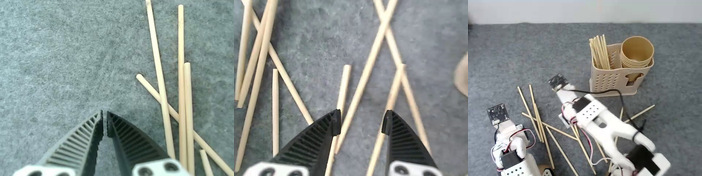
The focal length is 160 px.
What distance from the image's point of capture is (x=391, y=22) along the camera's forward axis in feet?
0.499

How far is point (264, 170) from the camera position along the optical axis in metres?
0.071

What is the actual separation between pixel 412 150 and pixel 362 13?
0.122 metres

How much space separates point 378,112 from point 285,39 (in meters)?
0.114

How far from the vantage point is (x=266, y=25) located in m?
0.146

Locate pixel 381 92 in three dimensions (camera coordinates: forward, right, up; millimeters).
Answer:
(161, 27, -4)

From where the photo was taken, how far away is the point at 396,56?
15.4 centimetres

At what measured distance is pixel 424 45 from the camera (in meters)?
0.154

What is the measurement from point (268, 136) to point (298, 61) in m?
0.084

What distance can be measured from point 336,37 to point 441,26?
9.7 centimetres

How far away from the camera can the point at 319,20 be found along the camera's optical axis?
153 millimetres

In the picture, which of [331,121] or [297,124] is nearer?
[331,121]

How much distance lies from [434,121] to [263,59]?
172 millimetres

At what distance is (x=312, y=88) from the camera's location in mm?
161

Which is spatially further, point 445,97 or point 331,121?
point 445,97

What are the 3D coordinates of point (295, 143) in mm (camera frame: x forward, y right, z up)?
(92, -33, -31)

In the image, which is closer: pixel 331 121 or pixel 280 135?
pixel 331 121

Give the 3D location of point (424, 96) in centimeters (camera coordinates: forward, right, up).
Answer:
(16.1, 6.8, -0.8)

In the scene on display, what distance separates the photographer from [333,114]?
124mm

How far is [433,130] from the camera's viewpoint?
166 millimetres

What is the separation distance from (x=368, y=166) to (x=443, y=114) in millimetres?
93
